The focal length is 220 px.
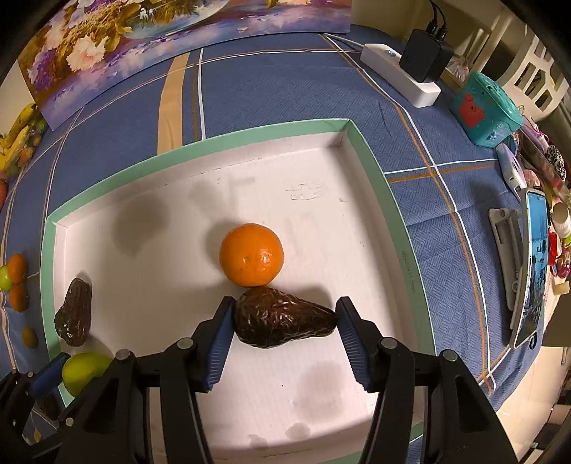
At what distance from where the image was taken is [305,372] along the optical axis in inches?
4.70

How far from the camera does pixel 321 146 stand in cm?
15.6

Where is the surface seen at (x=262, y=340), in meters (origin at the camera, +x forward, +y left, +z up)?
(0.103, 0.011, -0.048)

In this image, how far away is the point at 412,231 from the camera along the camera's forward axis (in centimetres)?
14.5

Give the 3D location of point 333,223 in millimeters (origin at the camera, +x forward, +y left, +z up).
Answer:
(144, -33, 14)

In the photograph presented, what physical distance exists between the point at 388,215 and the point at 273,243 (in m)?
0.075

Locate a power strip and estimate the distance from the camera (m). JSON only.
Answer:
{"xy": [399, 72], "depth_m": 0.173}

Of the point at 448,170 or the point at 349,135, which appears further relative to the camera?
the point at 448,170

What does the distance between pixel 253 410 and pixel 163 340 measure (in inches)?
2.99

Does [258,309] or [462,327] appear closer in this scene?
[258,309]

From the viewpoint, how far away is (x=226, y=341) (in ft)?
0.307

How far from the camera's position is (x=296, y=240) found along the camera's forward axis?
0.462ft

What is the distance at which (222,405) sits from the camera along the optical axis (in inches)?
4.40

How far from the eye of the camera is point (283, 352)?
123mm

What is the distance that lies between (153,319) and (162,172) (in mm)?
106

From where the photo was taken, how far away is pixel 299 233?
14.2cm

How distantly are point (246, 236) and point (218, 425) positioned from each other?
131 millimetres

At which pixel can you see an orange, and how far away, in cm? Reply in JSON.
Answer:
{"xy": [251, 255], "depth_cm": 10.9}

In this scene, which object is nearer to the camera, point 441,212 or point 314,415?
point 314,415
